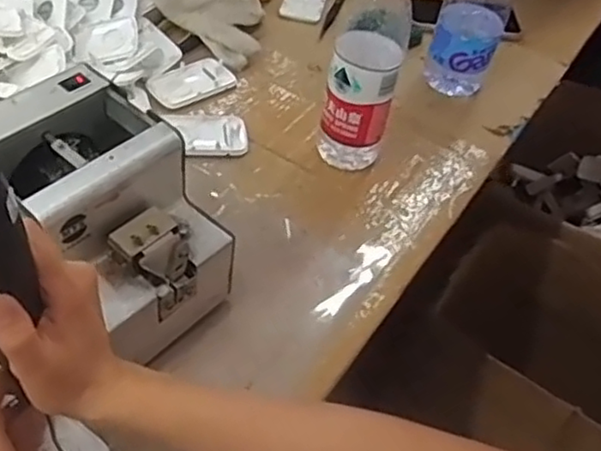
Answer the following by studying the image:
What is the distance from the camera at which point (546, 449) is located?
1022 millimetres

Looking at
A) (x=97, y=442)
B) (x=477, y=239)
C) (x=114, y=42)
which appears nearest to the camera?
(x=97, y=442)

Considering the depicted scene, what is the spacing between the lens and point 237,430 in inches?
16.61

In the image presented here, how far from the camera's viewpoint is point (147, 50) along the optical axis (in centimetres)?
72.6

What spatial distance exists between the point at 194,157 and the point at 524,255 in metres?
0.79

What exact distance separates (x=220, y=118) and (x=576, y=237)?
74.9 cm

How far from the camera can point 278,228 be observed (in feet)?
2.04

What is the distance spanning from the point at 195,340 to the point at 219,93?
31.8 cm

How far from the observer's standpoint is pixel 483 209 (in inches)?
51.04

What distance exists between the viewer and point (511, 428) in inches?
40.58

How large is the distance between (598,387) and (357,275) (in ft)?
2.88

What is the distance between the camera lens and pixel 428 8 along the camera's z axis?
0.86 meters

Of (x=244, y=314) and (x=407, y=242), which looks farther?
(x=407, y=242)

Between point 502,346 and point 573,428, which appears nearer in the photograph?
point 573,428

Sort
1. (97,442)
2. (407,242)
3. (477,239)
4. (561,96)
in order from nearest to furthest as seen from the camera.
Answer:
(97,442)
(407,242)
(477,239)
(561,96)

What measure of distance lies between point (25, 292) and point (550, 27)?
42.27 inches

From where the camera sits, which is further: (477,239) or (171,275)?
(477,239)

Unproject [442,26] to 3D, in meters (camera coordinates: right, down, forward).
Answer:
(0.158, -0.224, 0.766)

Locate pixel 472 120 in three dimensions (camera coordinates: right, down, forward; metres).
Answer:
(0.196, -0.121, 0.790)

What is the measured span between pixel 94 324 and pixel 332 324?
0.23 m

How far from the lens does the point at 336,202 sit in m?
0.67

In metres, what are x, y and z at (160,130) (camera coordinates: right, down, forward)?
(-0.103, -0.070, 0.491)

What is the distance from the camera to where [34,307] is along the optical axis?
0.37 meters
